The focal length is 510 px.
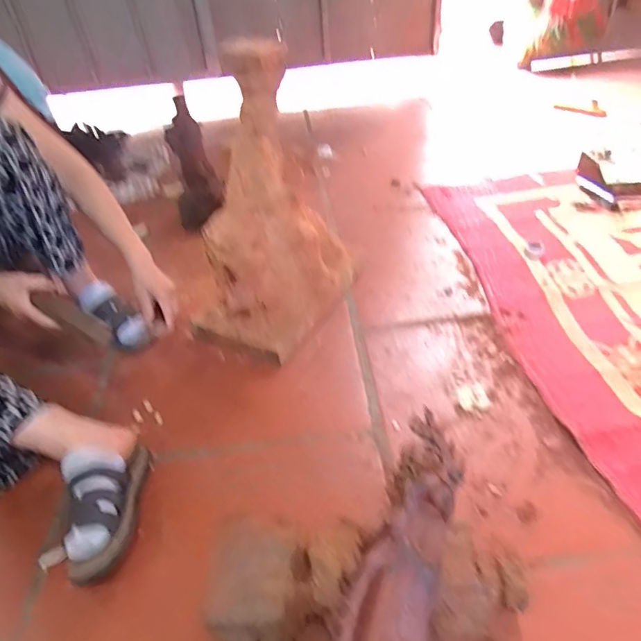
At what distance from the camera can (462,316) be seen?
41.97 inches

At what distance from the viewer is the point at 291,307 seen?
1.051 m

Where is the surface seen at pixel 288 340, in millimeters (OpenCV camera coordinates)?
(-65, 40, 1024)

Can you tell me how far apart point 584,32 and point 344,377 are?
2.035m

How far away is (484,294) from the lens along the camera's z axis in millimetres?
1114

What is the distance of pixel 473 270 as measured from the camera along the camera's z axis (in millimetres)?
1184

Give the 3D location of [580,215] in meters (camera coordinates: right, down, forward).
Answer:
(0.675, -0.273, 1.318)

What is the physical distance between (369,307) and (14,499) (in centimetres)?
73.8

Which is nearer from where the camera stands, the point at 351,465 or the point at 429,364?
the point at 351,465

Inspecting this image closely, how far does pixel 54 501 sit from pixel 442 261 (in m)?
0.930

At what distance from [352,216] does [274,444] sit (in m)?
0.759

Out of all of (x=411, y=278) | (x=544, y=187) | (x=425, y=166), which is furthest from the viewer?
(x=425, y=166)

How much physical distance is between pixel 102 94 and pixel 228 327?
1.196 m

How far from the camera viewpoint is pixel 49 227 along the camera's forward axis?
34.54 inches

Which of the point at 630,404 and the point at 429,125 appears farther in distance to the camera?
the point at 429,125

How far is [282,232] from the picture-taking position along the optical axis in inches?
37.20

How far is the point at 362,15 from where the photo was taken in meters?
2.041

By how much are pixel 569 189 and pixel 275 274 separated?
36.75 inches

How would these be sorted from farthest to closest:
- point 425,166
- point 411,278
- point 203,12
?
1. point 203,12
2. point 425,166
3. point 411,278

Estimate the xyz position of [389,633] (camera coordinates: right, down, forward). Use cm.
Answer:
(6.7, 30.4, 49.4)

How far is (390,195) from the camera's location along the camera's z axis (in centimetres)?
150.0

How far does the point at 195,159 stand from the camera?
4.477 feet

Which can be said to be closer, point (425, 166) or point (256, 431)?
point (256, 431)
